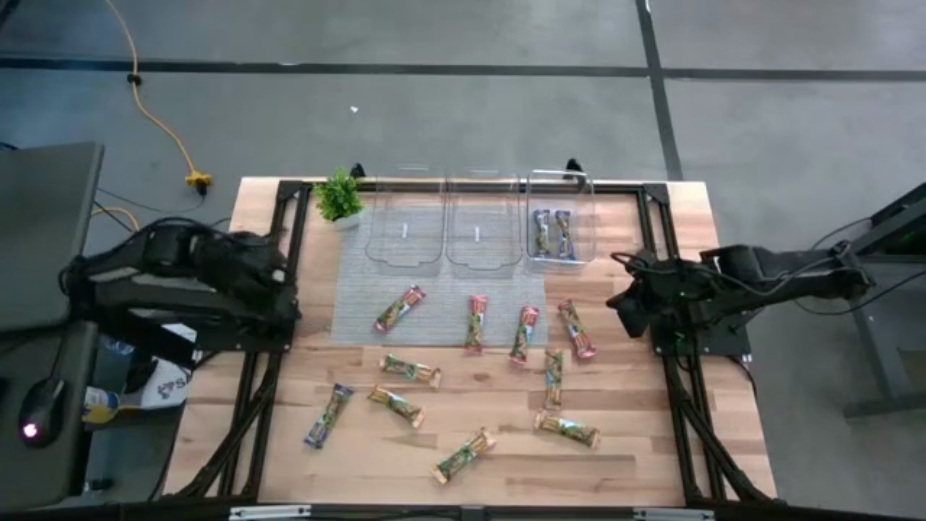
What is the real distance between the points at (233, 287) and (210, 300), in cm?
18.2
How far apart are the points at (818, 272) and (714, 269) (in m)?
0.169
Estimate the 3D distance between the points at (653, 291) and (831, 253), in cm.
27.4
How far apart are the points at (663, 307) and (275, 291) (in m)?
0.661
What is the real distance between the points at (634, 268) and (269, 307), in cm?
60.9
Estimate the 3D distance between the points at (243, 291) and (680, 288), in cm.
69.2
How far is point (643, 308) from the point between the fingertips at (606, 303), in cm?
10.3
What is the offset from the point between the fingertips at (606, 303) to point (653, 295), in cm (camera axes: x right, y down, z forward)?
4.9, -2.2, -10.2
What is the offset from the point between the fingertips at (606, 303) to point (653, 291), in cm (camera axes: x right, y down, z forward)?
4.9, -3.0, -10.2
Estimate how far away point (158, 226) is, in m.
0.670
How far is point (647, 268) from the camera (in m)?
0.800
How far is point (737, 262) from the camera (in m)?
0.706
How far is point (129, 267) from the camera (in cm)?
68.7
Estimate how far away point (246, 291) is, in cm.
75.9
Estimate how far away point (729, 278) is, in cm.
71.1
